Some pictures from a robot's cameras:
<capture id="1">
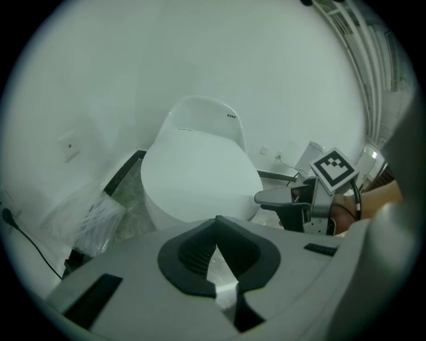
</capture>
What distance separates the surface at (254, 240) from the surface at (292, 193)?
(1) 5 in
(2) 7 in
(1)
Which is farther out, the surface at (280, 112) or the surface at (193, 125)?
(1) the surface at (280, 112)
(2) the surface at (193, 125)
(1)
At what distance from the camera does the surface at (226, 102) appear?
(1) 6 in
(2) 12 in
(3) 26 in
(3)
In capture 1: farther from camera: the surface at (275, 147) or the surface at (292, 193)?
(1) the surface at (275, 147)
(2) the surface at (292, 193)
(1)
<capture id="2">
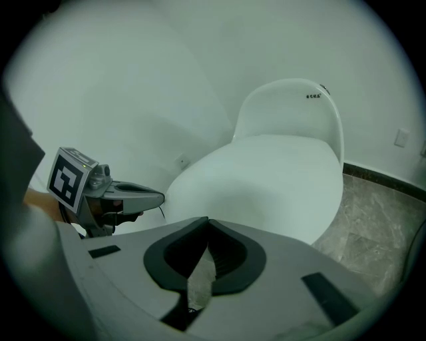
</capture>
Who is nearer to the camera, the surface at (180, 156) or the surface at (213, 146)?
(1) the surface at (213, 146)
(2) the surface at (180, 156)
(2)
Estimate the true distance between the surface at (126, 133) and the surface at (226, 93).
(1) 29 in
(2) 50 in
(1)
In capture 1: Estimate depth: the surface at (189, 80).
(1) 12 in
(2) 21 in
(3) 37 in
(2)
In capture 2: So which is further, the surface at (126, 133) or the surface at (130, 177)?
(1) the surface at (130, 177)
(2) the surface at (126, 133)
(1)
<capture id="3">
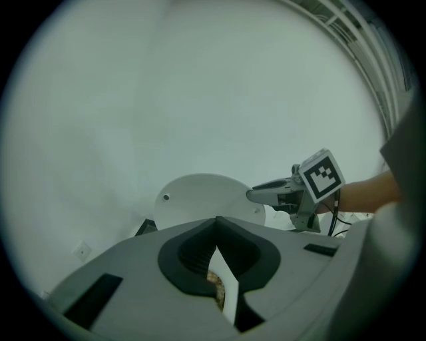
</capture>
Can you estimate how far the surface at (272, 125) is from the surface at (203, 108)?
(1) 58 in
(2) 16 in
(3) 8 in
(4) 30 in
(2)
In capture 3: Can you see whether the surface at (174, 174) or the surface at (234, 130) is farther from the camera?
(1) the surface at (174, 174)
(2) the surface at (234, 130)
(1)
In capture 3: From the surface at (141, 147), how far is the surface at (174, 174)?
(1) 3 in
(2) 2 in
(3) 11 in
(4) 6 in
(3)
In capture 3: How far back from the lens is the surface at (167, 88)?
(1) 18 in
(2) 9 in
(1)
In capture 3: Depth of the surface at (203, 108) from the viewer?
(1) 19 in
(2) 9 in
(1)
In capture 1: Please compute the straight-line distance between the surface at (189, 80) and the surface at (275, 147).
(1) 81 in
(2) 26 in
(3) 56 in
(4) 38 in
(4)
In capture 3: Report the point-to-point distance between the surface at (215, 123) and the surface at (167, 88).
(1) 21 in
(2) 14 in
(2)
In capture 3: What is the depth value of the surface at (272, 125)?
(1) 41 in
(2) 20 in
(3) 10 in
(2)
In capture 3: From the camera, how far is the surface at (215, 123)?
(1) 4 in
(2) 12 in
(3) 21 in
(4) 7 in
(3)
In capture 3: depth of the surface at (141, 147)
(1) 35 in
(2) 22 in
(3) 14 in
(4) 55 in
(2)
